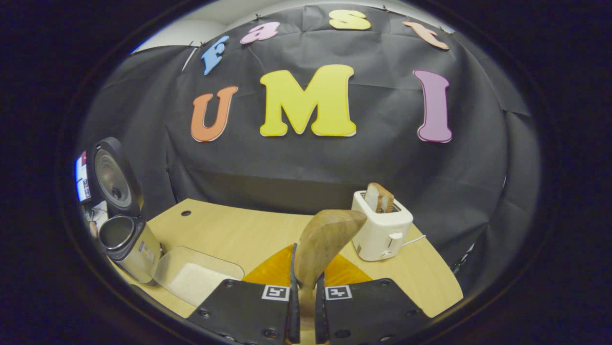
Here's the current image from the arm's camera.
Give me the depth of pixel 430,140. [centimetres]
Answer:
40.2 cm
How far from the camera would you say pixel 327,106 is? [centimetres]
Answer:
49.6 cm
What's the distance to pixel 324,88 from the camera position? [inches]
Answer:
19.1 in
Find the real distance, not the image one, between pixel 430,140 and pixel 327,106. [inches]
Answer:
14.6 in
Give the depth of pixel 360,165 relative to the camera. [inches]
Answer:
20.2 in
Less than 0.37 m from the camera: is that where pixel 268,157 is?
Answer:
no
